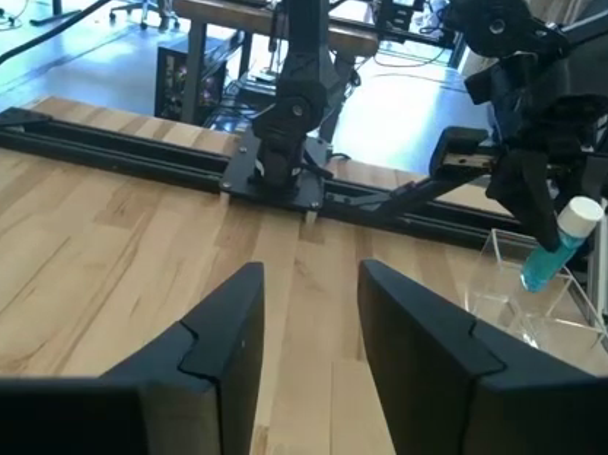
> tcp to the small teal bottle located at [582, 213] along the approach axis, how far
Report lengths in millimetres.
220 millimetres
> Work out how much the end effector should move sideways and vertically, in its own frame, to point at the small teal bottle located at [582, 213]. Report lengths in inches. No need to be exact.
8 inches to the right, 3 inches down
